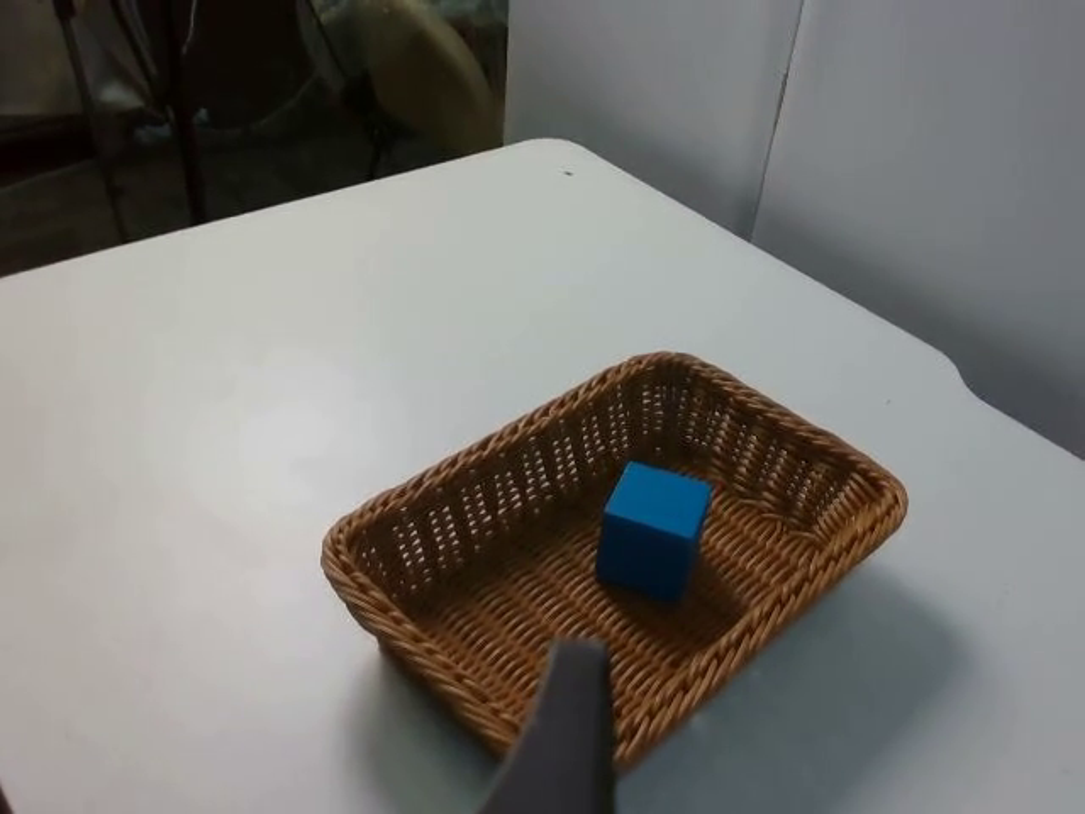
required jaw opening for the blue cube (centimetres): 5.3
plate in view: NO
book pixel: No book in view
